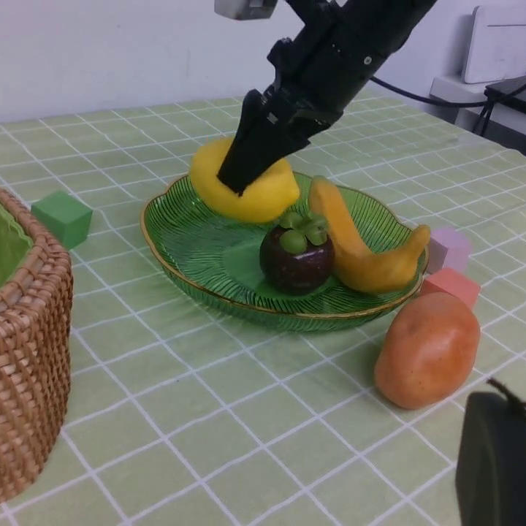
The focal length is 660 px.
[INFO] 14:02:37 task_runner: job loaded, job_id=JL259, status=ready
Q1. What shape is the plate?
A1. Round, with a raised rim

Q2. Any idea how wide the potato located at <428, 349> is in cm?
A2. 6.0

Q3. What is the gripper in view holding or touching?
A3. The black gripper at the top is on a yellow, rounded fruit-like object.

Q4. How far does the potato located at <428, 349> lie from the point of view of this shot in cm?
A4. 42.4

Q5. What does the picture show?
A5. A black robot gripper reaches over a green plate of fruit on a tiled-pattern surface, with a wicker basket, coloured blocks and a reddish-brown rounded item nearby.

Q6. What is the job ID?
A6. JL259

